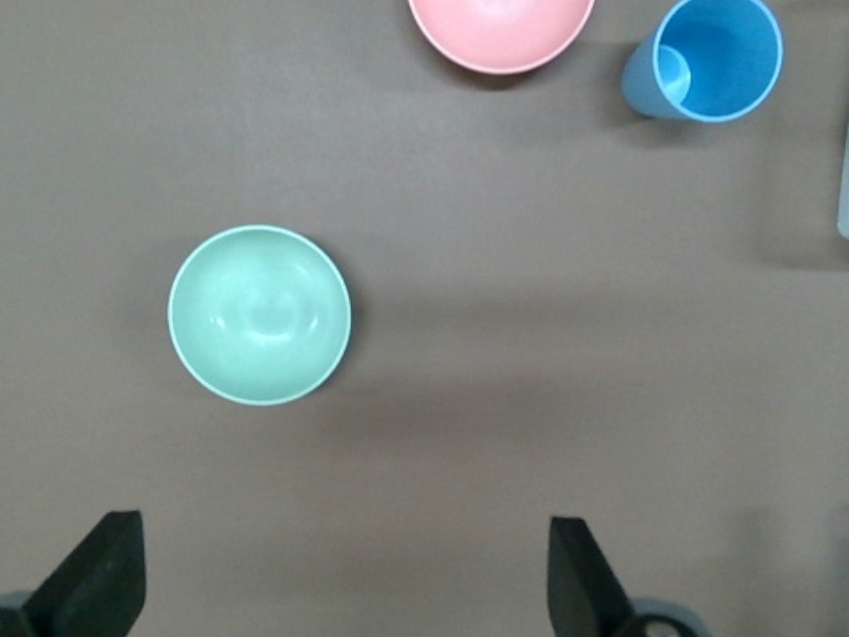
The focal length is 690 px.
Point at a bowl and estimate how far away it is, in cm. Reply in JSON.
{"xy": [257, 299], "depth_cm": 55.0}
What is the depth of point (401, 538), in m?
0.584
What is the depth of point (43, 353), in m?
0.563
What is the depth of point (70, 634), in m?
0.116
